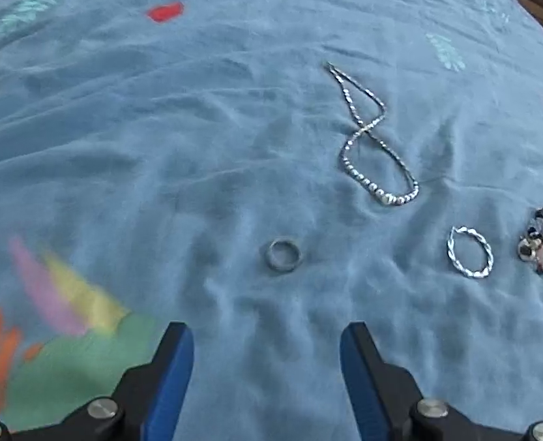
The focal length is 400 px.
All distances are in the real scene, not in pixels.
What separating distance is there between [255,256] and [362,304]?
70 millimetres

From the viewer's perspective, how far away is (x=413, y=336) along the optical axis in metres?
0.224

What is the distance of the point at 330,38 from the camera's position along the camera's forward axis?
1.301ft

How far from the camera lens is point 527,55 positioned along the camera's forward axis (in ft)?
1.816

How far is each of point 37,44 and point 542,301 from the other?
502 mm

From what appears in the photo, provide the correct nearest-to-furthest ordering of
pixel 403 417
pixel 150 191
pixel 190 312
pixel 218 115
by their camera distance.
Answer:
pixel 403 417, pixel 190 312, pixel 150 191, pixel 218 115

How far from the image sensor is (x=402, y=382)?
0.274 ft

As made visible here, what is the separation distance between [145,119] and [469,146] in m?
0.278

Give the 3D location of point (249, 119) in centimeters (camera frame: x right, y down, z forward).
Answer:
(-1.7, -7.6, 29.6)

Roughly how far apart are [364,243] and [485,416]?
139mm

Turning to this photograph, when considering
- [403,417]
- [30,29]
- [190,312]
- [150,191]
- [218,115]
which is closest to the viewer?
[403,417]

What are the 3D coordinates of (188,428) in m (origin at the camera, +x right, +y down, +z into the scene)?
(-0.041, 0.103, 0.177)

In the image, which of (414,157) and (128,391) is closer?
(128,391)

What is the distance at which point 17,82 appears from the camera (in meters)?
0.282

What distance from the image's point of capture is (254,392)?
19.3 centimetres

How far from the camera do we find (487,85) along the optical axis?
1.404 ft

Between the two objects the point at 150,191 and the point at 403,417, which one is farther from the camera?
the point at 150,191

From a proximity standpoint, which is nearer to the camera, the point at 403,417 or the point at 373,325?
the point at 403,417

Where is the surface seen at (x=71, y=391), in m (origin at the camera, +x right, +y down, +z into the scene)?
(-0.103, 0.088, 0.175)

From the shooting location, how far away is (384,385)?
8.3 cm

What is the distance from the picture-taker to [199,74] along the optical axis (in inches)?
12.50

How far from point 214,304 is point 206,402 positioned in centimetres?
5.4

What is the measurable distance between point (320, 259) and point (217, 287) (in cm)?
6.5
